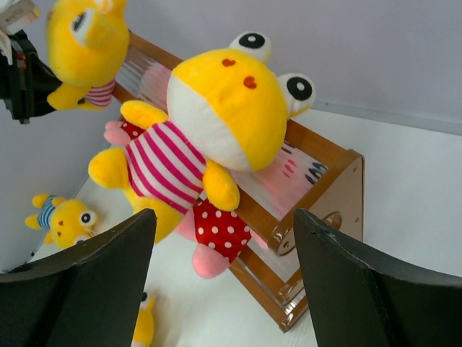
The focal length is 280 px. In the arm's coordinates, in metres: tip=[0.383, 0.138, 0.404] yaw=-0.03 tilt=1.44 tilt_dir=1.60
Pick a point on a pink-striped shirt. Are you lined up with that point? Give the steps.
Pink-striped shirt: at (166, 166)
Where the gripper would land, going straight down: (295, 287)
Offset right in the picture ≈ -0.067 m
Offset up in the picture ≈ 0.068 m
Picture right, in the arm's axes = (cos(yaw), sin(yaw)) = (cos(-0.03), sin(-0.03)) = (1.000, -0.030)
Picture up, in the arm's axes = (-sin(yaw), cos(yaw)) = (0.030, 1.000)
Move = offset right × picture right + offset up × picture up = -0.067 × (1.000, -0.030) + 0.068 × (0.030, 1.000) = (-0.065, 0.070) m
Target = tip + move = (0.383, 0.138) + (-0.065, 0.070) = (0.318, 0.208) m
Length of the move = √((-0.065)² + 0.070²) = 0.096 m
Lined up (within 0.02 m)? 0.096 ≥ 0.02, so no
